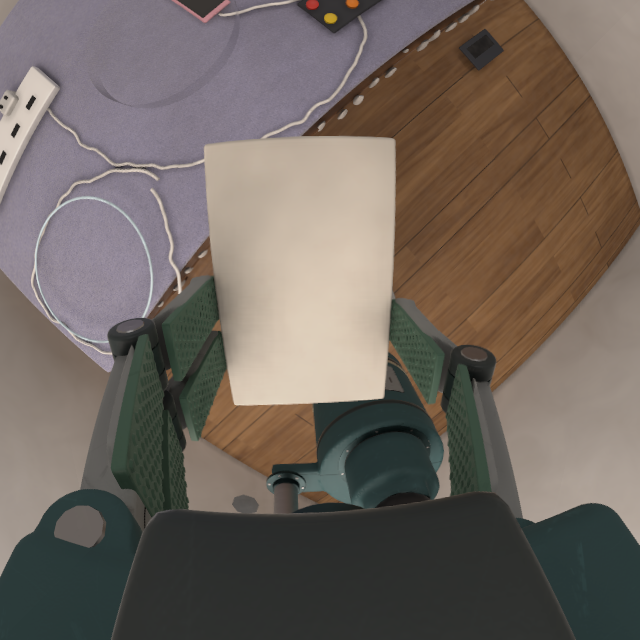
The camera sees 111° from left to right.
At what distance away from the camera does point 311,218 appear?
6.53 inches

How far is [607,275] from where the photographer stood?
152.2 cm

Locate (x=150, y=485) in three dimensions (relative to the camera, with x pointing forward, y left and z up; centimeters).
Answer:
(6.3, 3.9, -3.8)

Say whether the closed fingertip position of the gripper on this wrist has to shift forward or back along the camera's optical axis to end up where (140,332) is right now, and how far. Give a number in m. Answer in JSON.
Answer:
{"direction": "back", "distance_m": 0.068}

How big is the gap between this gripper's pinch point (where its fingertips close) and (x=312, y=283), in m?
0.029

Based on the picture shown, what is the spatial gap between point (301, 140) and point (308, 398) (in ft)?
0.501

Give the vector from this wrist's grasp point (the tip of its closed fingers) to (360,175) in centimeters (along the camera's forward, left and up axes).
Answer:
(-1.7, -2.8, 8.3)

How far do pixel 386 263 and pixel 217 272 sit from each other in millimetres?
93

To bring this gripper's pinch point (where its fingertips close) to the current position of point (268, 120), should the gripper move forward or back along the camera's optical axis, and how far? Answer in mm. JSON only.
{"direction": "forward", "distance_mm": 400}

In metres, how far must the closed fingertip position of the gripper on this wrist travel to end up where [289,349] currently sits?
0.024

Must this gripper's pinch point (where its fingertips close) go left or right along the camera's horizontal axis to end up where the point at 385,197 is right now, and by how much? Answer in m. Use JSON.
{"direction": "right", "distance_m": 0.042}

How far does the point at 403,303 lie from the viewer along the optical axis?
0.180 meters

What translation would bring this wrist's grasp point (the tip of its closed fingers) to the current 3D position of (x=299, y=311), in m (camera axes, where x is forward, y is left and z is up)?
(0.010, 0.004, 0.013)

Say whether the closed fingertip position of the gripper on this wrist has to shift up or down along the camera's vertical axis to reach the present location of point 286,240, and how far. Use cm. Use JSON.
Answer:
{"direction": "up", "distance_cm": 5.0}

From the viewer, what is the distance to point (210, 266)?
1.397 m

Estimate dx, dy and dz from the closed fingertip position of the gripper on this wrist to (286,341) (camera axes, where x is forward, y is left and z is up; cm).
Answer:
(1.7, 1.2, -0.4)

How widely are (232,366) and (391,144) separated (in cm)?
15.6

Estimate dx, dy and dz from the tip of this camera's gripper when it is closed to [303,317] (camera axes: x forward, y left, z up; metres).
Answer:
(0.012, 0.002, 0.010)

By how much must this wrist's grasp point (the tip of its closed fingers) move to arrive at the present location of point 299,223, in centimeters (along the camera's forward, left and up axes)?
(-0.9, 0.3, 5.8)

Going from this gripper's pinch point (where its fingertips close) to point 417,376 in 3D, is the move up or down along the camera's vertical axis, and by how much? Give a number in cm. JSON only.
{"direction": "down", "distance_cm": 1.8}
